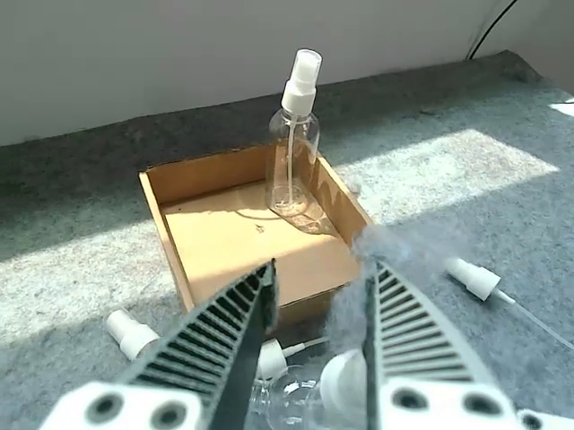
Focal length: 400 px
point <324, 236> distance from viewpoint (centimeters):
35
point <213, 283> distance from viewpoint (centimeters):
31
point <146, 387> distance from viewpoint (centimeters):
8
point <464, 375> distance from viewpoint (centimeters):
8
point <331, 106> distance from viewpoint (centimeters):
50
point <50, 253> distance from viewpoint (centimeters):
32
